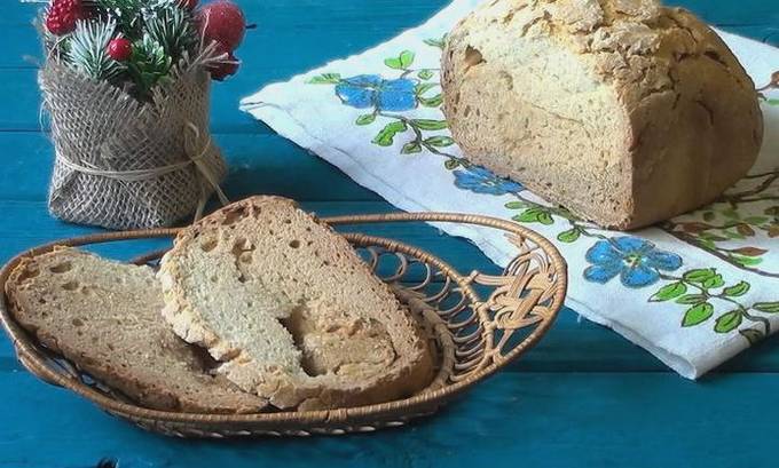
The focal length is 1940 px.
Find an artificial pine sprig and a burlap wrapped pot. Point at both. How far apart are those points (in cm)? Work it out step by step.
Artificial pine sprig: at (93, 49), depth ≈ 105.9 cm
Burlap wrapped pot: at (128, 150), depth ≈ 108.8 cm
Gap in the image plane ≈ 5.6 cm
Depth gap = 108.8 - 105.9 = 2.9 cm
Straight-line distance = √(gap in the image plane² + depth gap²) = √(5.6² + 2.9²) = 6.3 cm
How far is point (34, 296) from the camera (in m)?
0.966
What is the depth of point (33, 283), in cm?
97.6
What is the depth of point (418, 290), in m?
1.040
